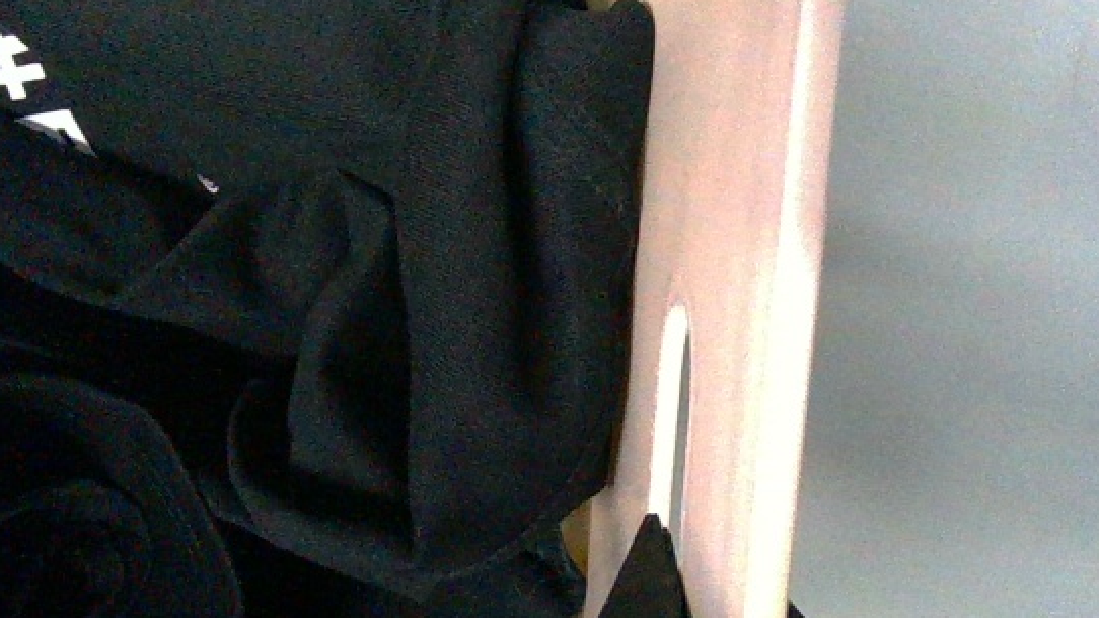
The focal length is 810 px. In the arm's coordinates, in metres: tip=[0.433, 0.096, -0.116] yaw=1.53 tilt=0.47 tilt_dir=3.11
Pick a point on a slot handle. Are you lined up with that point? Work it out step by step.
Slot handle: pixel (672, 388)
Where the gripper would land: (639, 469)
Offset right in the image ≈ 0.002 m
Offset up in the image ≈ 0.018 m
Image right, in the arm's axes = (cos(yaw), sin(yaw)) = (cos(1.53), sin(1.53)) = (0.041, 0.999)
Image up, in the arm's axes = (-sin(yaw), cos(yaw)) = (-0.999, 0.041)
Move = offset right × image right + offset up × image up = 0.002 × (0.041, 0.999) + 0.018 × (-0.999, 0.041) = (-0.018, 0.003) m
New position = tip + move = (0.433, 0.096) + (-0.018, 0.003) = (0.415, 0.099) m
Distance to move = √((-0.018)² + 0.003²) = 0.018 m
Lined up (within 0.02 m)? 0.018 < 0.02, so yes
